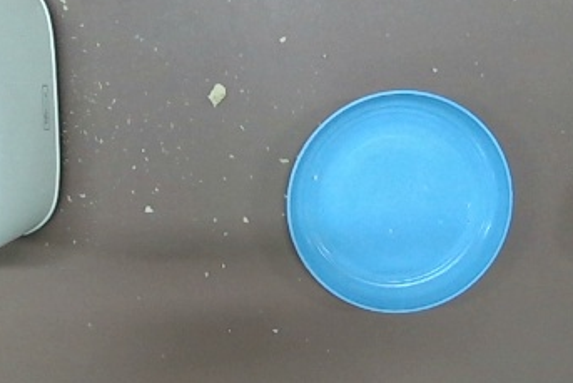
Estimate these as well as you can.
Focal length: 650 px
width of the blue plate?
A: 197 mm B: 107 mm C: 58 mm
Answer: A
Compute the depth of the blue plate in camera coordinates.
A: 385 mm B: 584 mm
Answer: B
